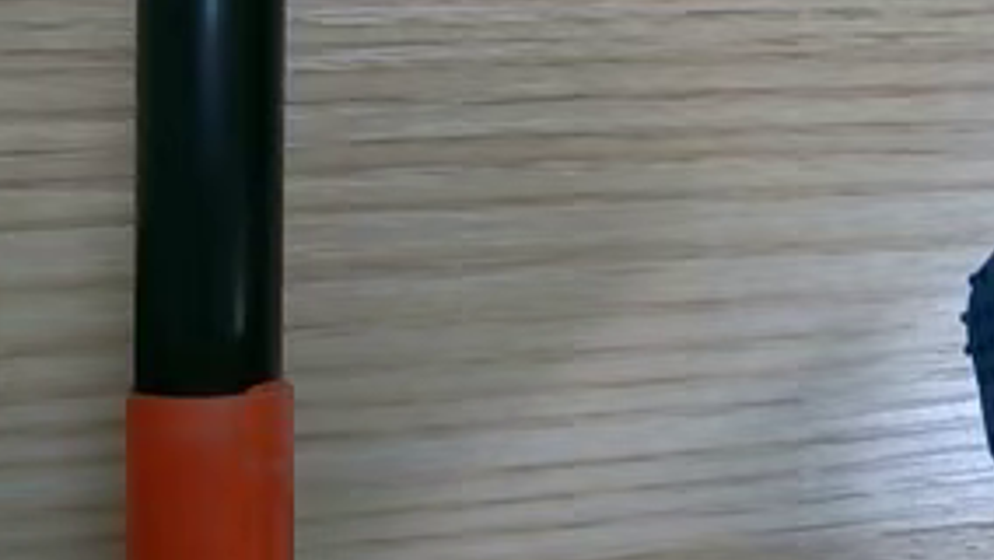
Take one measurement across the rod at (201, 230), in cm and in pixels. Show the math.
Real span ~ 1.1 cm
Edge pixels: (138, 230), (281, 230)
Span in the image = 281 - 138 = 143 px
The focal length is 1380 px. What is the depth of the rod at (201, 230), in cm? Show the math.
Depth = focal length * real span / span in the image = 1380 * 1.1 / 143 = 10.6 cm
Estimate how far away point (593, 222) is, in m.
0.144
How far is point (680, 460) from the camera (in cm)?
15.0
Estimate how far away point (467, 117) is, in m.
0.139
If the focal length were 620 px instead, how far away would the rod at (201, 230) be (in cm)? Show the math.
Depth = focal length * real span / span in the image = 620 * 1.1 / 143 = 4.8 cm
